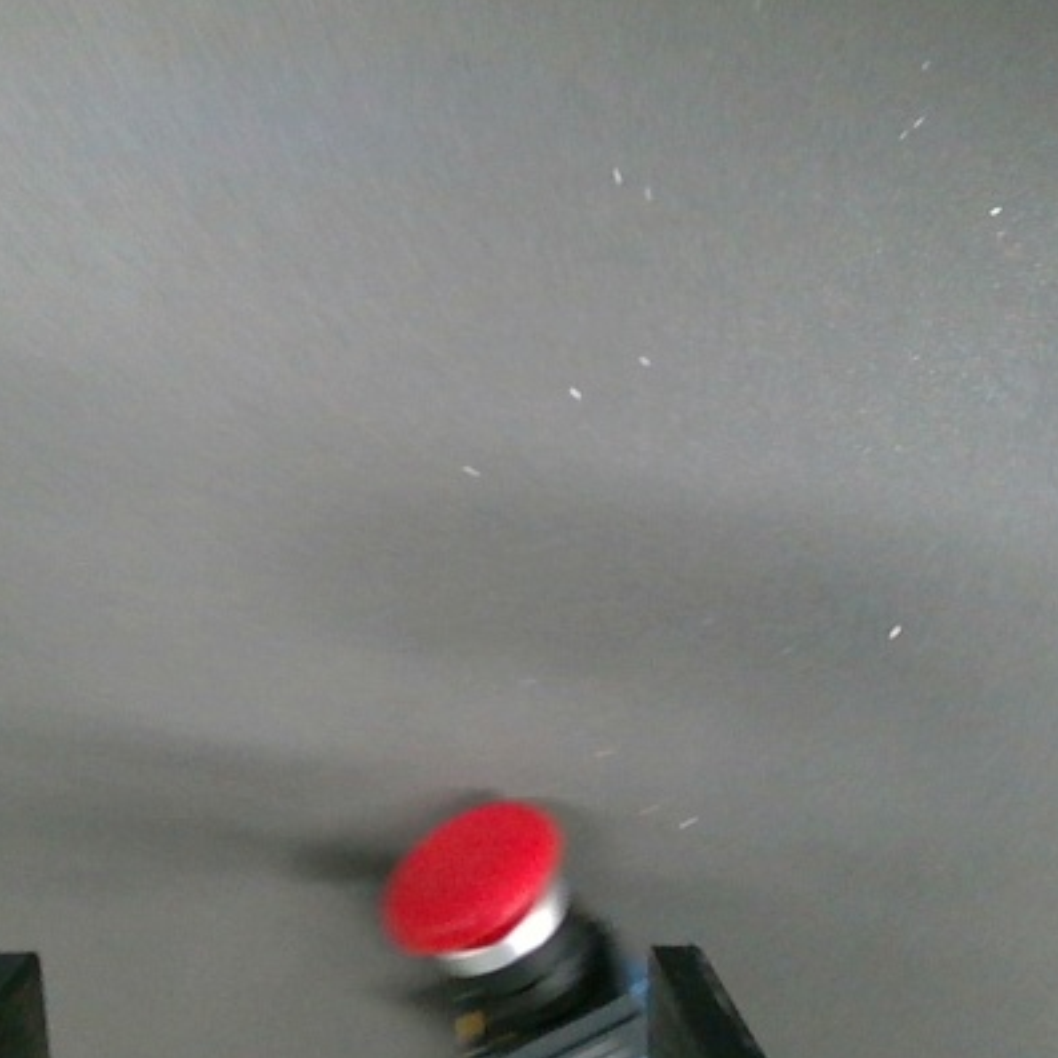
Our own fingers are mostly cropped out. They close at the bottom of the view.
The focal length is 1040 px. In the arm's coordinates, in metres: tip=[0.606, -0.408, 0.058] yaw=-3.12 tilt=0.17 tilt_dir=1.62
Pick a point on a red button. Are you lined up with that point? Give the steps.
Red button: pixel (465, 888)
Where the gripper would land: (367, 827)
Gap right in the picture ≈ 0.021 m
Gap up in the picture ≈ -0.001 m
Picture right, in the arm's axes = (cos(yaw), sin(yaw)) = (cos(-3.12), sin(-3.12)) = (-1.000, -0.022)
Picture up, in the arm's axes = (-sin(yaw), cos(yaw)) = (0.022, -1.000)
Move = gap right * picture right + gap up * picture up = 0.021 * (-1.000, -0.022) + (-0.001) * (0.022, -1.000) = (-0.021, 0.001) m
Goal = tip + move = (0.606, -0.408) + (-0.021, 0.001) = (0.585, -0.407) m
Distance to move = sqrt((-0.021)^2 + 0.001^2) = 0.021 m
Lined up (within 0.02 m)? 0.021 >= 0.02, so no
